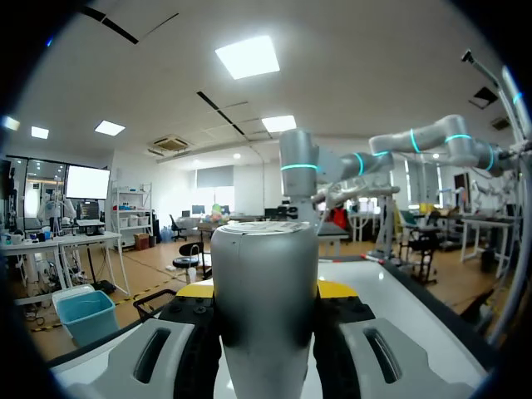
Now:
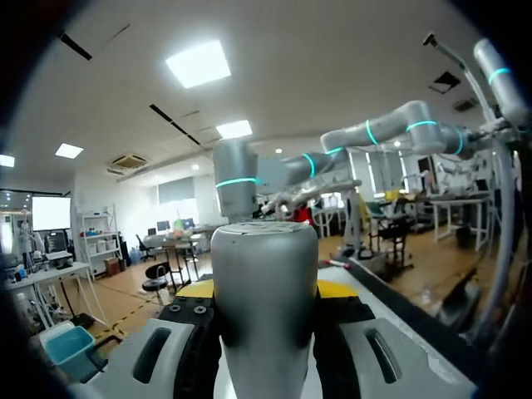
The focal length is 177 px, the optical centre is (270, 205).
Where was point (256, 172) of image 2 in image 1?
[317, 161]
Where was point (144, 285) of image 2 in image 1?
[174, 261]
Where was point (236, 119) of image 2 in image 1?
[282, 113]
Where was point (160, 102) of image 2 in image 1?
[208, 90]
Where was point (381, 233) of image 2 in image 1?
[411, 244]
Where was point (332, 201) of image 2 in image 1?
[369, 206]
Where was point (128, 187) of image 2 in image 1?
[167, 168]
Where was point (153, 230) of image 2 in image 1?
[187, 213]
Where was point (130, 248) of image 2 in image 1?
[161, 227]
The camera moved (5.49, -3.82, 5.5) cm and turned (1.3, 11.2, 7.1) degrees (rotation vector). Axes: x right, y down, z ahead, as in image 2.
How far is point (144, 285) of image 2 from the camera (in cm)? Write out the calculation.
In image 1: (174, 261)
Lens distortion: too large to triangulate
Depth by eye ≈ 132.8 cm
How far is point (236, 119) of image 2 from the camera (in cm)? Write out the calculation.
In image 1: (282, 113)
Lens distortion: too large to triangulate
Depth by eye ≈ 280.0 cm
